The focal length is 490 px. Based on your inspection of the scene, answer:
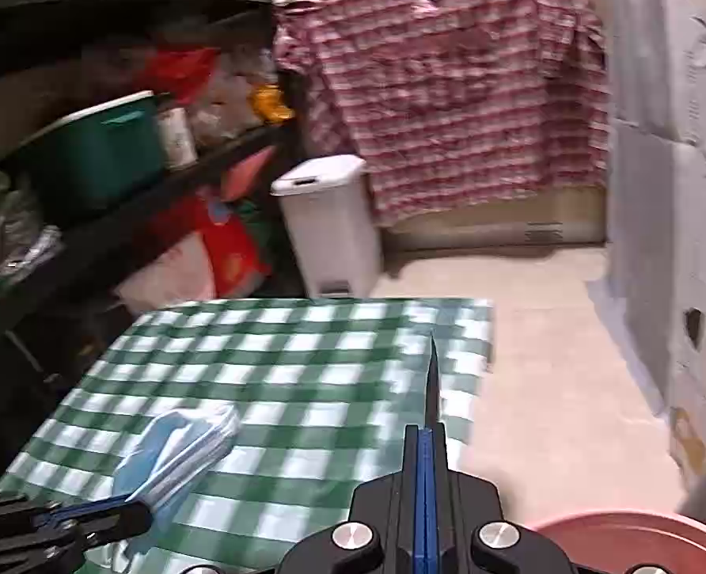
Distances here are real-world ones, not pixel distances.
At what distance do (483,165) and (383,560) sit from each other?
121.0 cm

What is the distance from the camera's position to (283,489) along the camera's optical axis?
343 mm

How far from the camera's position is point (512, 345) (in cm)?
96.6

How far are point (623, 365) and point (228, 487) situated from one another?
30.17 inches

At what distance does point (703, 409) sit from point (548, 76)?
85.9 centimetres

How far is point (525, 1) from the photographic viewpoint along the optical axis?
969 millimetres

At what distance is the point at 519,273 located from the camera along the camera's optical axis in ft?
4.01

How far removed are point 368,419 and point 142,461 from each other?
21.1 centimetres

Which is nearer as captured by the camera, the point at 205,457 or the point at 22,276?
the point at 205,457

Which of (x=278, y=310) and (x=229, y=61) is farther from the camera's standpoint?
(x=229, y=61)

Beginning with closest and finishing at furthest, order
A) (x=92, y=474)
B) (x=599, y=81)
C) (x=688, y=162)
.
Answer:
(x=92, y=474)
(x=688, y=162)
(x=599, y=81)

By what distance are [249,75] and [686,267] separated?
1.14 metres

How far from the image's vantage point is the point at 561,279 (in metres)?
1.15

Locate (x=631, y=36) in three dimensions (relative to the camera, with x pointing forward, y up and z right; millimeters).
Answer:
(686, 468, 477)

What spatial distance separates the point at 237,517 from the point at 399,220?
3.364 feet

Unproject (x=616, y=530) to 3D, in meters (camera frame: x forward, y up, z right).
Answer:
(0.285, -0.178, 0.189)

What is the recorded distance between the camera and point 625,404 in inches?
28.47

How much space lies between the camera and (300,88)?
122.9cm

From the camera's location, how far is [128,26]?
2.751ft

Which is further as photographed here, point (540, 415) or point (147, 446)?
point (540, 415)

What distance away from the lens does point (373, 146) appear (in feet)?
4.00

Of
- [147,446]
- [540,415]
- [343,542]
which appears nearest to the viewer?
[343,542]

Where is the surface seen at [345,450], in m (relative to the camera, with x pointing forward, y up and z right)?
(0.367, -0.127, -0.008)
